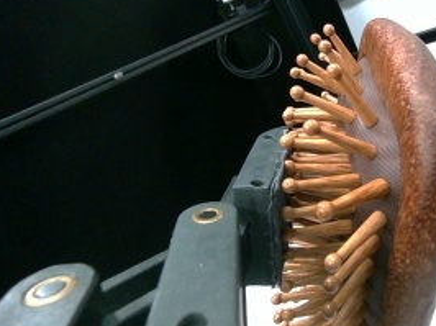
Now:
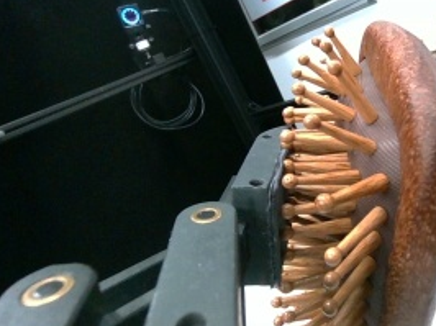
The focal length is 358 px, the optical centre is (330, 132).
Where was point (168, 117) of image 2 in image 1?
[249, 66]
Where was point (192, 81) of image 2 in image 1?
[270, 32]
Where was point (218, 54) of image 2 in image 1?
[295, 5]
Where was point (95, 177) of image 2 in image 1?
[190, 118]
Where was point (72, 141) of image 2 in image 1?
[172, 85]
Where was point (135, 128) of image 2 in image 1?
[221, 76]
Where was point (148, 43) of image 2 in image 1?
out of view
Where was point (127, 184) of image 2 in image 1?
[215, 126]
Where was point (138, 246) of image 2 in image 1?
[226, 182]
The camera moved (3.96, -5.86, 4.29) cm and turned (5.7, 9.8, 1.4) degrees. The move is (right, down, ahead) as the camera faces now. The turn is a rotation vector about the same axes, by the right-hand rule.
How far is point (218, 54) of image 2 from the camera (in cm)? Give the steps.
Match in image 1: (295, 5)
Lens distortion: small
With the camera's turn undone = (295, 5) rotated by (-5.7, -9.8, -1.4) degrees = (231, 42)
Parallax in x = 231 - 218 = 13 px
Pixels from centre = 231 - 330 = -99 px
Depth = (focal length · move right - pixels from centre · move ahead) / parallax = (358 · 3.96 - (-99) · 4.29) / 13 = (1417.68 - (-424.71)) / 13 = 1842.39 / 13 = 141.7 cm
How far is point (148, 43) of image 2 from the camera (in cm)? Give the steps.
Match in image 1: out of view, so can't triangulate
Estimated depth ≈ 128.9 cm
